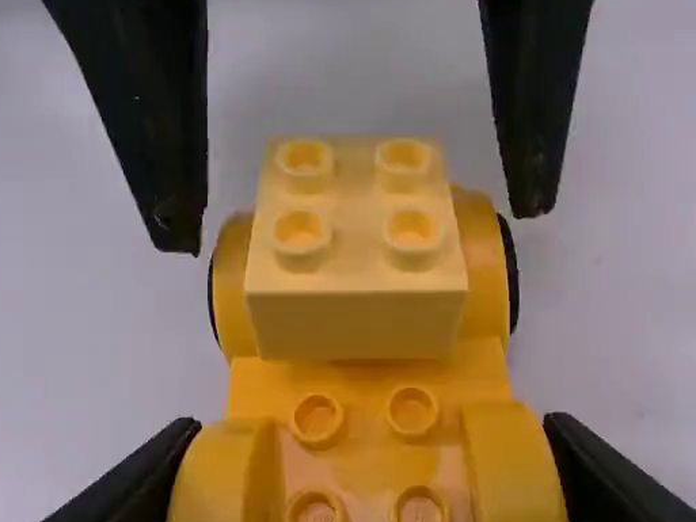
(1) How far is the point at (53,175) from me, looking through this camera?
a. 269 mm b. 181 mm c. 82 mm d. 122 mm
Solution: b
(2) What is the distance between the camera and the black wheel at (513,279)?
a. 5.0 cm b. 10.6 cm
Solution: b
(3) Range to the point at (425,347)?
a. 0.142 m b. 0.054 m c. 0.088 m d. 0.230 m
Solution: c
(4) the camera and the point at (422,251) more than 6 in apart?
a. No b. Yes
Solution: a
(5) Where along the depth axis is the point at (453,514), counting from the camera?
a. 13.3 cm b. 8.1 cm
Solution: b
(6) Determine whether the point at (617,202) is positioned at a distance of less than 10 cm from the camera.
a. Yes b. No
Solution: b
